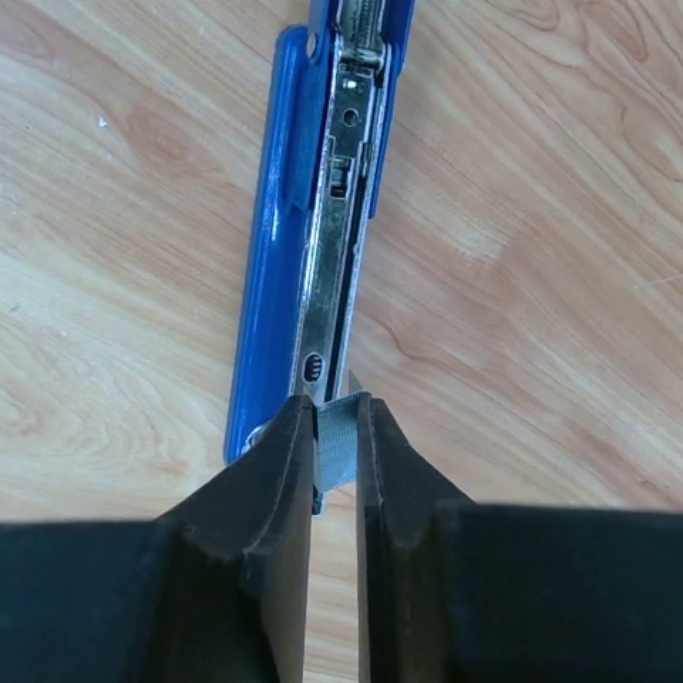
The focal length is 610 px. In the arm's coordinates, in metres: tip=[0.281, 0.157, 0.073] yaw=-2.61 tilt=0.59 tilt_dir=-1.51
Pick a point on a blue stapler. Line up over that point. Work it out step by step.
Blue stapler: pixel (339, 56)
Going straight down, the gripper lands at: (269, 345)
Error right in the picture: about 0.018 m
Error up in the picture: about 0.081 m
Picture right, in the arm's axes = (cos(yaw), sin(yaw)) = (cos(-2.61), sin(-2.61)) = (-0.862, -0.507)
Picture up, in the arm's axes = (-sin(yaw), cos(yaw)) = (0.507, -0.862)
Move = error right * picture right + error up * picture up = 0.018 * (-0.862, -0.507) + 0.081 * (0.507, -0.862) = (0.026, -0.079) m
New position = tip + move = (0.281, 0.157) + (0.026, -0.079) = (0.307, 0.078) m
Distance to move = sqrt(0.026^2 + (-0.079)^2) = 0.083 m
Lined up before the move (within 0.02 m)? 0.083 >= 0.02, so no
